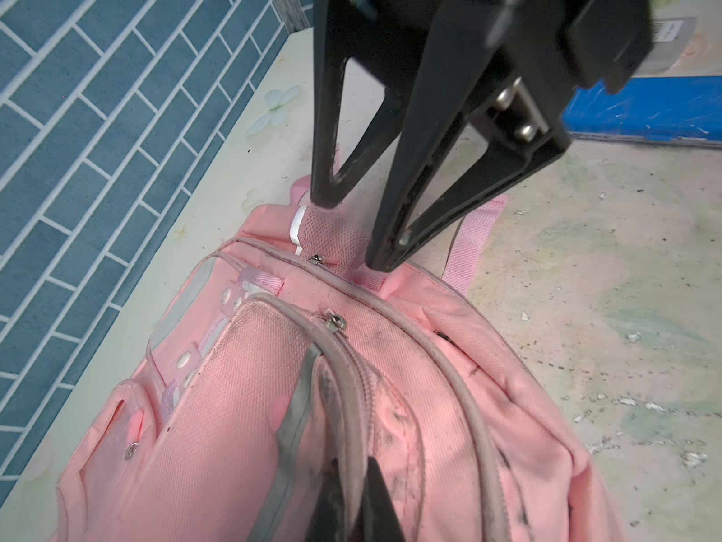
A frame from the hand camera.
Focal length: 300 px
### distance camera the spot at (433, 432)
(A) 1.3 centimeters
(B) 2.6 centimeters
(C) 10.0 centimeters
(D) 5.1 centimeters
C

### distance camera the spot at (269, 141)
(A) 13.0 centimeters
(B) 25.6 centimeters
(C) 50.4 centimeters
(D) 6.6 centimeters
C

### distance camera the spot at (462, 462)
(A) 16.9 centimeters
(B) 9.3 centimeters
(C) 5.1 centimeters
B

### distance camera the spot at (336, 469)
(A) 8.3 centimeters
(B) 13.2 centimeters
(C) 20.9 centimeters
A

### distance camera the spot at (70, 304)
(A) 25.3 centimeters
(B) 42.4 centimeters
B

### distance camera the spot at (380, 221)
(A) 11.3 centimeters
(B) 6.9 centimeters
A

